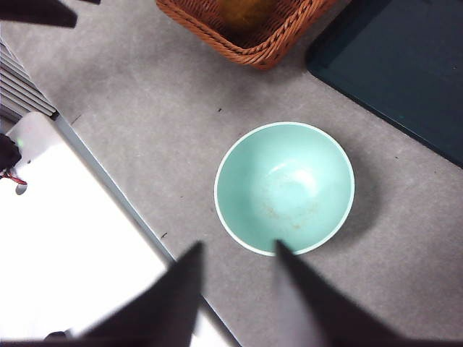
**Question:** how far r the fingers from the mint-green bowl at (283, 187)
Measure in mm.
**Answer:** About 213 mm

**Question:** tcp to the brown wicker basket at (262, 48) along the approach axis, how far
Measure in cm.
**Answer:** About 23.9 cm

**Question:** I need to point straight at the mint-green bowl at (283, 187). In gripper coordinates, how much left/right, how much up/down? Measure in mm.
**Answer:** Right by 47 mm / down by 62 mm

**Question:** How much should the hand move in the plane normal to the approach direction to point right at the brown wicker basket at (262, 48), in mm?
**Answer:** Right by 25 mm / up by 69 mm

